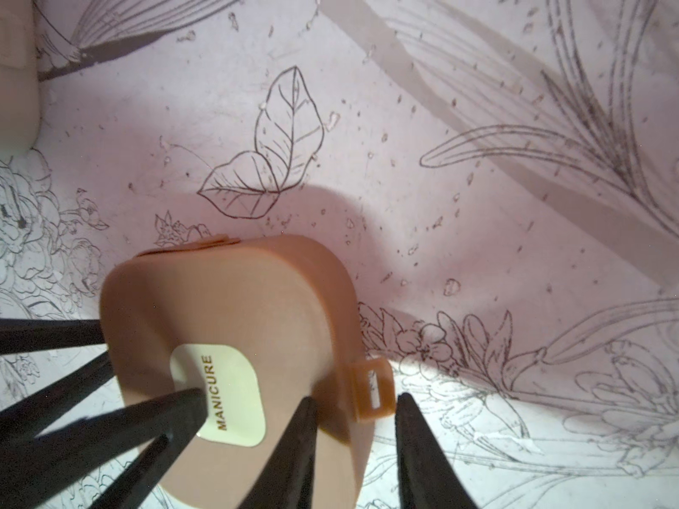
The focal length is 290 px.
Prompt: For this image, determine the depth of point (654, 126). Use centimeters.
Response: 7.3

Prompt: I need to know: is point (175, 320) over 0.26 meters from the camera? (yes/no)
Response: no

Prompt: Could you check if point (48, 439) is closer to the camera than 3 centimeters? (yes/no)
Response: no

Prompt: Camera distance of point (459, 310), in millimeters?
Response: 101

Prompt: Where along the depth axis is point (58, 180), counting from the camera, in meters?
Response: 0.162

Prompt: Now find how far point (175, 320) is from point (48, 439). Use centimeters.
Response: 4.1

